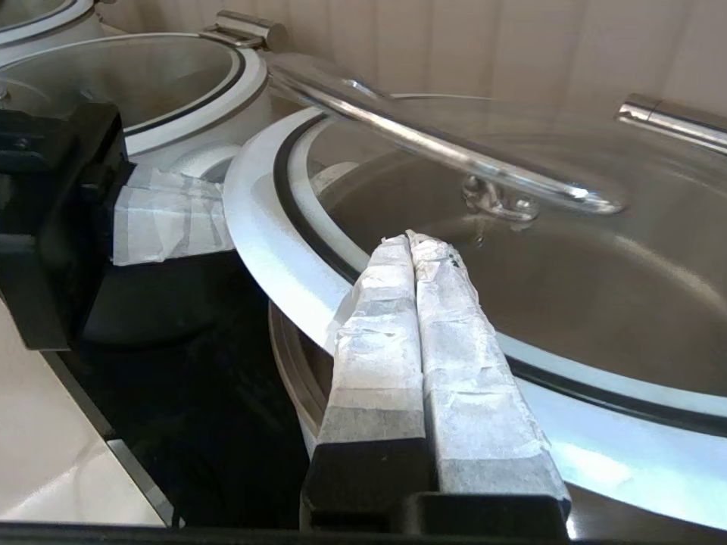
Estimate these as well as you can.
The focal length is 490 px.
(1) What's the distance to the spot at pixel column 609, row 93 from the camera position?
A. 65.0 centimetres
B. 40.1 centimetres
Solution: B
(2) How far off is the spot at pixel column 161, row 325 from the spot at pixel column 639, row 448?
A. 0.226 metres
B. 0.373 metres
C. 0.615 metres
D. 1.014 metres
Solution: B
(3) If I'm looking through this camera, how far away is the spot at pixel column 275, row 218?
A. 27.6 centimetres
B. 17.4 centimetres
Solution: B
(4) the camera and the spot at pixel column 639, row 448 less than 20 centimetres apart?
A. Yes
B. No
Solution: A
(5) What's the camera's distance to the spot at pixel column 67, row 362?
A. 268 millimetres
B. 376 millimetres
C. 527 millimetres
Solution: B
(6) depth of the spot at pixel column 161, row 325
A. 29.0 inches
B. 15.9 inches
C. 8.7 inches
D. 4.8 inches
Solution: B
